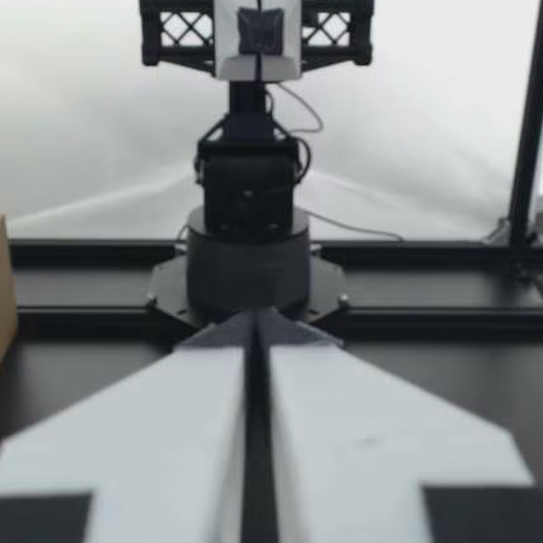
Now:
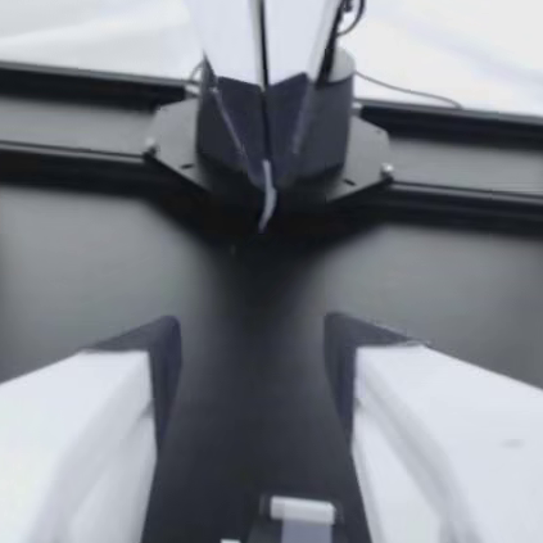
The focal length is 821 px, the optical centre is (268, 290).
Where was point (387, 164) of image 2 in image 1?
[342, 294]
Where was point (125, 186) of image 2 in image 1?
[133, 333]
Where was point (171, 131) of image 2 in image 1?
[167, 284]
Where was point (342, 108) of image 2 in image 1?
[303, 250]
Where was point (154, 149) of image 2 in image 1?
[155, 300]
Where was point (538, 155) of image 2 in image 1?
[472, 275]
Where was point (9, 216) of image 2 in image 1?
[43, 366]
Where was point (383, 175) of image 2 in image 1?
[340, 303]
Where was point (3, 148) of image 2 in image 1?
[32, 312]
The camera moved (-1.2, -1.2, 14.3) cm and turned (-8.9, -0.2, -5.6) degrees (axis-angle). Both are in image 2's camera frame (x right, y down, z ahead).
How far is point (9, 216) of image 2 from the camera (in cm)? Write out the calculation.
Same point in image 1: (43, 366)
Lens distortion: small
With the camera's turn undone = (43, 366) rotated by (8.9, 0.2, 5.6) degrees = (46, 216)
Disparity in x = 46 - 9 = 37 px
Pixels from centre = 46 - 268 = -222 px
Depth = (focal length * move right - pixels from centre * move ahead) / disparity = (821 * (-1.2) - (-222) * 14.3) / 37 = (-985.2 - (-3174.6)) / 37 = 2189.4 / 37 = 59.2 cm
